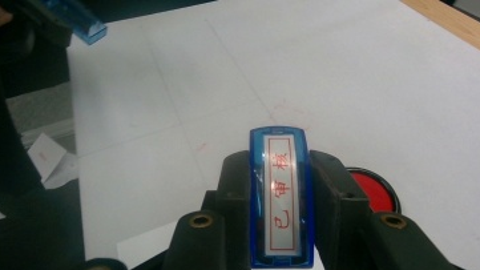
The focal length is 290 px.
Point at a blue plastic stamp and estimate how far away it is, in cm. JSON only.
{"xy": [282, 241], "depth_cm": 8.2}
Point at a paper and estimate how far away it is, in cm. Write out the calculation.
Position in the image: (45, 152)
Endpoints: (31, 148), (54, 166)
Span in pixels = sqrt((54 - 31)^2 + (166 - 148)^2) = 29 px
Physical span: about 10.0 cm
Distance from the camera = focal length * physical span / span in pixels = 290 * 10.0 / 29 = 100.0 cm
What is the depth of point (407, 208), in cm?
24.3
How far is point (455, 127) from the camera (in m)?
0.295
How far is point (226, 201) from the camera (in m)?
0.074
